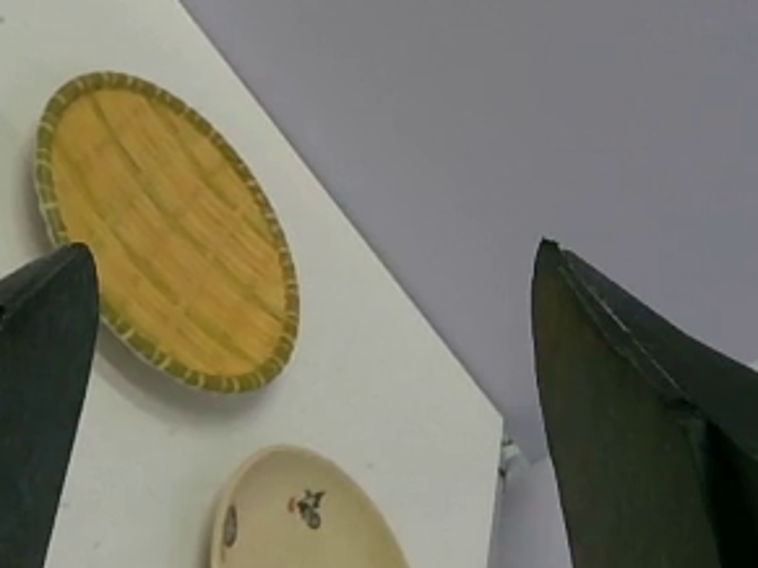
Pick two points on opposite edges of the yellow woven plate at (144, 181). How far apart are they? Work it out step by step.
Physical span ≈ 17.6 cm
Edges: (75, 82), (265, 385)
Apparent span = √((265 − 75)² + (385 − 82)²) = 358 px
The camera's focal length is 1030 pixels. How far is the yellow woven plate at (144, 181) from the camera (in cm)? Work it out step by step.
Depth = focal length × physical span ÷ apparent span = 1030 × 17.6 ÷ 358 = 50.6 cm
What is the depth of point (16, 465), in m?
0.114
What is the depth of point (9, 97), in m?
0.492
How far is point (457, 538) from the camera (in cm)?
61.8
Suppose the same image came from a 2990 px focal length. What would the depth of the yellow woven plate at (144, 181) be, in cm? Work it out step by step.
Depth = focal length × physical span ÷ apparent span = 2990 × 17.6 ÷ 358 = 147.0 cm
